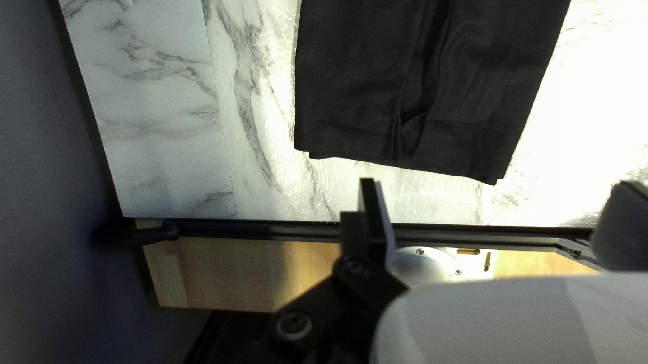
- Which one is closer up, the wooden strip near (223, 269) or the surface at (372, 38)?
(A) the surface at (372, 38) (B) the wooden strip near (223, 269)
- (A) the surface at (372, 38)
- Which one is closer up, the surface at (209, 303) or the dark frame rail near (267, 230)?
(A) the dark frame rail near (267, 230) (B) the surface at (209, 303)
- (A) the dark frame rail near (267, 230)
- Which one is closer up, the surface at (353, 26) or the surface at (450, 232)?
(A) the surface at (450, 232) (B) the surface at (353, 26)
- (B) the surface at (353, 26)
- At what distance from the camera does the surface at (395, 100) appear?
(A) 16 inches (B) 8 inches (C) 11 inches
- (A) 16 inches
- At what distance from the camera does the surface at (576, 258) appear?
(A) 36 inches (B) 17 inches
- (B) 17 inches
- Need depth of the surface at (25, 251) from the camera.
(A) 16 inches (B) 10 inches (C) 27 inches
- (A) 16 inches
